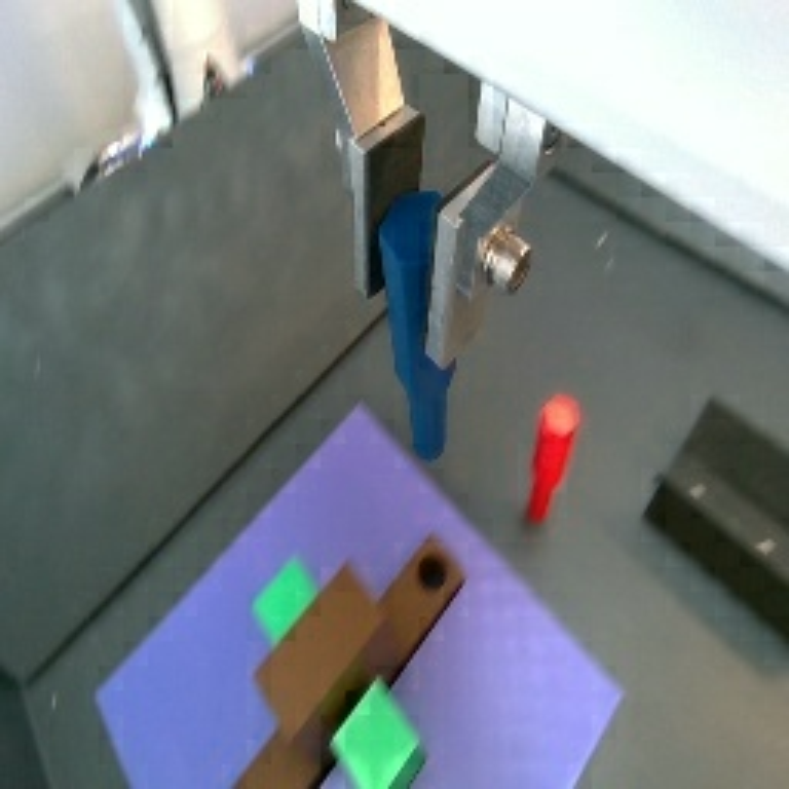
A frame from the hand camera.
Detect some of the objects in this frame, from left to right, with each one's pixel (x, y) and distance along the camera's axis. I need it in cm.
1. green block: [288, 596], 26.5 cm
2. brown block with hole: [343, 639], 22.7 cm
3. green block: [377, 747], 22.7 cm
4. brown block with hole: [429, 580], 32.2 cm
5. purple square board: [500, 694], 28.2 cm
6. red peg: [559, 420], 30.8 cm
7. black rectangular block: [725, 494], 37.2 cm

